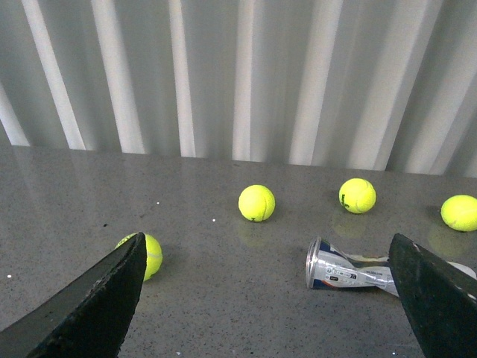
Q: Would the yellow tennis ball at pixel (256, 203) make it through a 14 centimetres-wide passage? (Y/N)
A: Y.
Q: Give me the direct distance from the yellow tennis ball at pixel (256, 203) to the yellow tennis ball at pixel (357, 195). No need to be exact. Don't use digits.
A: Twenty centimetres.
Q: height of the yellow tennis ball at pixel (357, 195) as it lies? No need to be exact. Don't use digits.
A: Six centimetres.
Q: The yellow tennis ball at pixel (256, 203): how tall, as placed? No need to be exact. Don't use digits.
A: Six centimetres.
